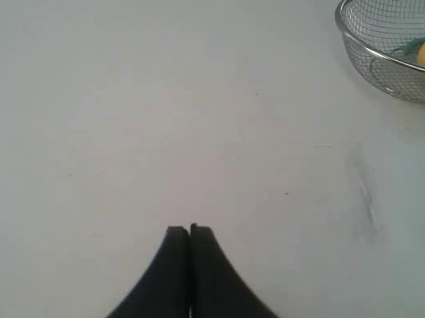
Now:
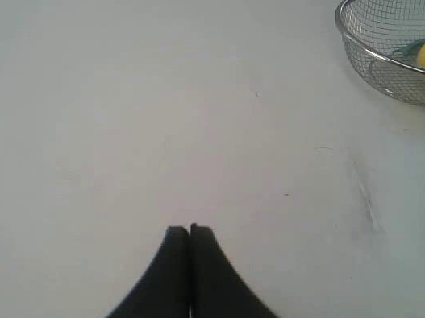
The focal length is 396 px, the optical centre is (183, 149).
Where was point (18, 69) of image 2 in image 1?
[17, 69]
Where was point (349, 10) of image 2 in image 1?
[349, 8]
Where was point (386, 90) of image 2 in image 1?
[387, 89]
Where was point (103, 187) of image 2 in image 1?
[103, 187]
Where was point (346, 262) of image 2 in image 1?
[346, 262]
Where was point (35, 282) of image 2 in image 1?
[35, 282]
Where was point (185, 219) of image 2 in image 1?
[185, 220]
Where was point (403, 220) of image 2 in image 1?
[404, 219]
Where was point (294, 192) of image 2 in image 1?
[294, 191]
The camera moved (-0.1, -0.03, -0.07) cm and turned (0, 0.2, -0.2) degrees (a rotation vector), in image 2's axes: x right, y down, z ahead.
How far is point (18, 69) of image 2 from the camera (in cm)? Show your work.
In image 1: (17, 69)
Lens distortion: small
Without the rotation = (17, 69) rotated by (0, -0.2, 0.2) degrees = (16, 68)
Parallax in x = 16 - 18 = -2 px, too small to triangulate
Estimated depth: about 44.6 cm
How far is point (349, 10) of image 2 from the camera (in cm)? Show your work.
In image 1: (349, 8)
Lens distortion: small
Without the rotation = (349, 8) rotated by (0, -0.2, 0.2) degrees = (348, 9)
Parallax in x = 348 - 349 = -1 px, too small to triangulate
Estimated depth: about 43.6 cm
